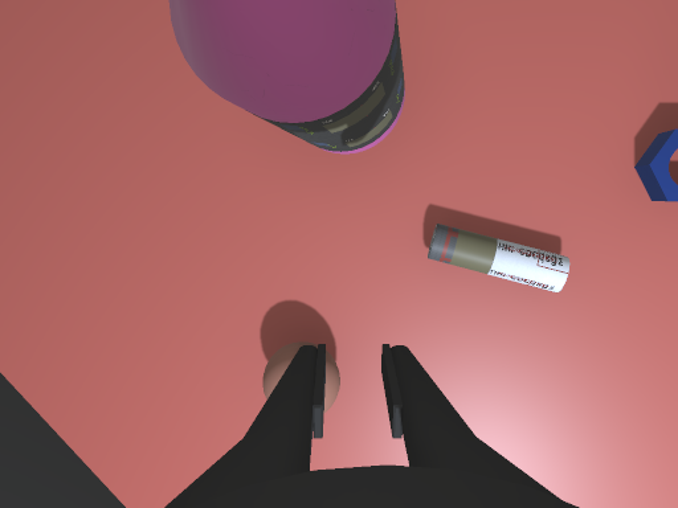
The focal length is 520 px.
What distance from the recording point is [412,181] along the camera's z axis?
0.876 feet

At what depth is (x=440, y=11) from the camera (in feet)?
0.840

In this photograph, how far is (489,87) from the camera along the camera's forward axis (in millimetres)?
256

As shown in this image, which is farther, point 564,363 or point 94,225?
point 94,225

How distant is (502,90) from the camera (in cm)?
25.6

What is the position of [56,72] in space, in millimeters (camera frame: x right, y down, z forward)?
(-159, -102, 290)

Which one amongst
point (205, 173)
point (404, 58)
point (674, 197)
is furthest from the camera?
point (205, 173)

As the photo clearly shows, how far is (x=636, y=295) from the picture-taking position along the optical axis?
25.6 cm

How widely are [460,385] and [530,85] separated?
157 millimetres

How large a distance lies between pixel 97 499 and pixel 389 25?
2.123ft

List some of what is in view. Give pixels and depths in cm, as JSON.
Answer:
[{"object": "battery", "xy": [499, 258], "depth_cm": 24.7}, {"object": "bottle", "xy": [301, 64], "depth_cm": 12.4}]

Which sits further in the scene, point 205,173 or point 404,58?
point 205,173

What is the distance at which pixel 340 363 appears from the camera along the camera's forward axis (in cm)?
28.3

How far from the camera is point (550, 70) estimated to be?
0.825 feet

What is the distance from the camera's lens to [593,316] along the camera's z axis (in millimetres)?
260

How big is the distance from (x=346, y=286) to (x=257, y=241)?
0.055m

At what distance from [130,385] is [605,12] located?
0.320 m

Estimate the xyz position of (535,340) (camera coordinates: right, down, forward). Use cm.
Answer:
(10.1, 4.5, 26.6)
